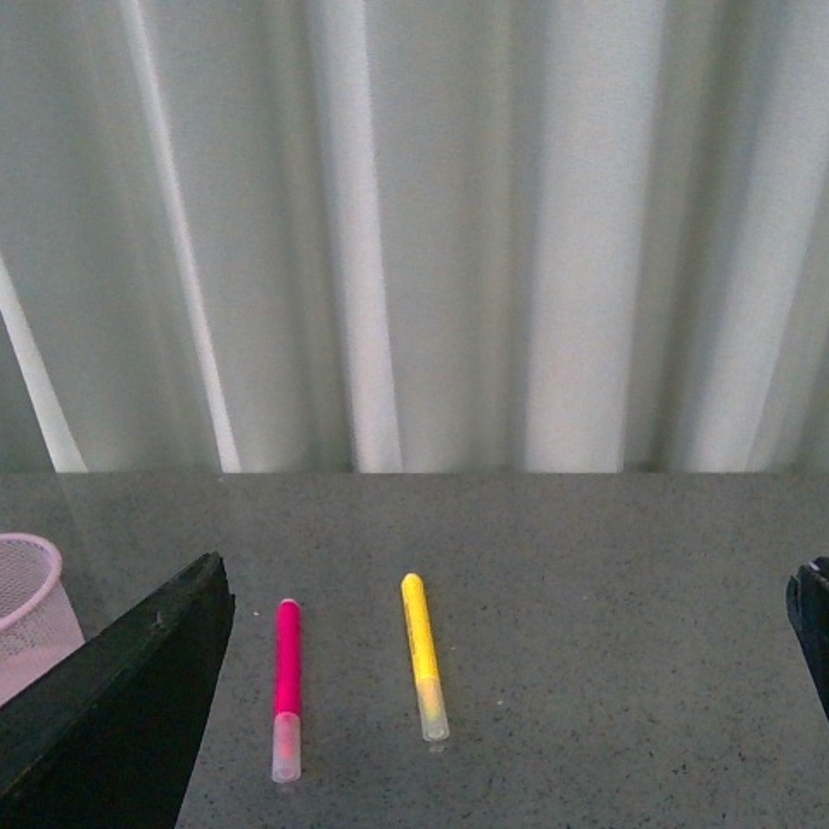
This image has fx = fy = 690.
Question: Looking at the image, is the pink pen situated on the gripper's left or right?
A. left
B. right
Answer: A.

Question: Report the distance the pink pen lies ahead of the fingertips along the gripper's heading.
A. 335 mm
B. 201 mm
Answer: B.

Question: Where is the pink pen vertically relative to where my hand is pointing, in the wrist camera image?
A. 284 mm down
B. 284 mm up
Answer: A.

